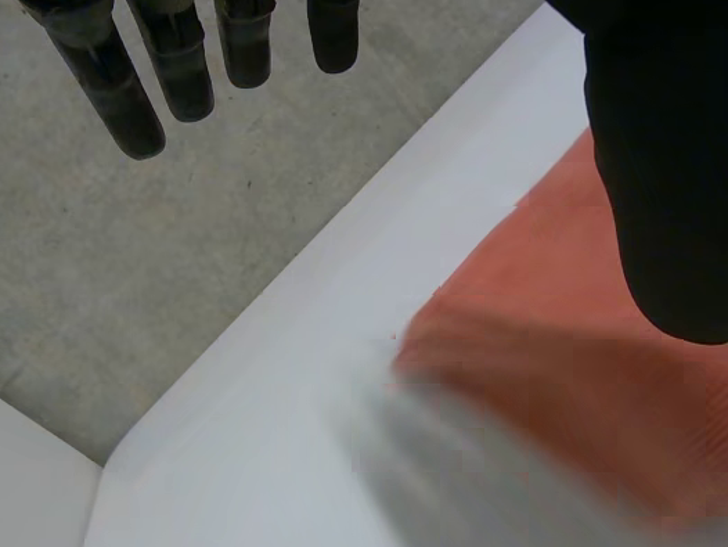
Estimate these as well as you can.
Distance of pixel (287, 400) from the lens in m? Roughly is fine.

approximately 0.39 meters

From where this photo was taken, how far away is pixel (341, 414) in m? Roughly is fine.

approximately 0.33 meters

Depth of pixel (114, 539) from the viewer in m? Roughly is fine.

approximately 0.45 meters

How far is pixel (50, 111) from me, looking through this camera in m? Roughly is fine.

approximately 0.56 meters

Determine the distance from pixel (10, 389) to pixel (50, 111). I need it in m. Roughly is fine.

approximately 0.31 meters

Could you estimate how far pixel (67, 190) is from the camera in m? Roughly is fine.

approximately 0.57 meters

